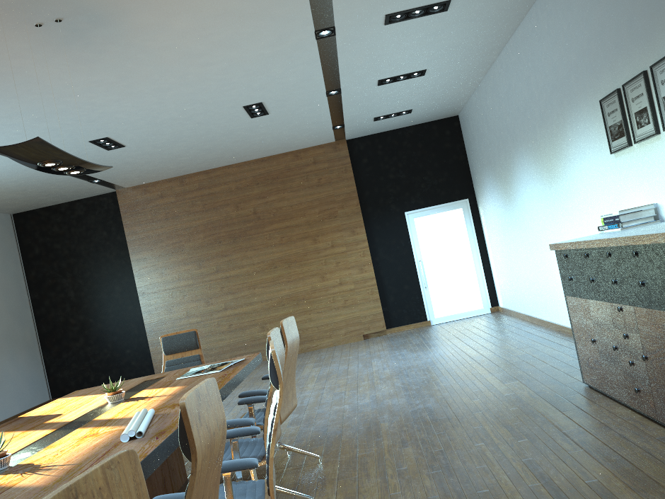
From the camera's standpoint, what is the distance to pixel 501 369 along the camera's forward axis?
259 inches

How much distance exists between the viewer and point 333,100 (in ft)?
29.0

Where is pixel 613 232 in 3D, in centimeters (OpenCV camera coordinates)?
(220, -13, 490)

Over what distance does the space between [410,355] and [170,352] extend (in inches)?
146

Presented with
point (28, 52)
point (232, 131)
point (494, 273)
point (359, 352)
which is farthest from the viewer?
point (494, 273)

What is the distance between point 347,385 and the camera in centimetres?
752

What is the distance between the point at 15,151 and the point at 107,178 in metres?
6.88

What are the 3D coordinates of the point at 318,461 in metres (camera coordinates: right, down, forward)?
(-0.11, 1.62, 4.74)

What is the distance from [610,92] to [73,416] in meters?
4.94

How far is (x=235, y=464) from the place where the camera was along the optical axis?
2.69 meters

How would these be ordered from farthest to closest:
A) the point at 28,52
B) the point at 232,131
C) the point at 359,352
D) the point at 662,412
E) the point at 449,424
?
the point at 359,352 → the point at 232,131 → the point at 28,52 → the point at 449,424 → the point at 662,412

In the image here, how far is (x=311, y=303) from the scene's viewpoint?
1163cm

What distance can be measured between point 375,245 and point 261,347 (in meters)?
2.85

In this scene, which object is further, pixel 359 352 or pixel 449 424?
pixel 359 352

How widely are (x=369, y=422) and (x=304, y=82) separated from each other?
13.9 ft

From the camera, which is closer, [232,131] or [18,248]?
[232,131]

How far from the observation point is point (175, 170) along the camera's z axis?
11.2 metres

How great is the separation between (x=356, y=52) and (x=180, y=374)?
157 inches

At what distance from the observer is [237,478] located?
10.9ft

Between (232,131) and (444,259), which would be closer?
(232,131)

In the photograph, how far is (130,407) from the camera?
13.5 feet

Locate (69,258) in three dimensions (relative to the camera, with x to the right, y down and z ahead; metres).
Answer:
(-5.01, 0.18, 11.94)

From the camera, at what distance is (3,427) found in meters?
4.45
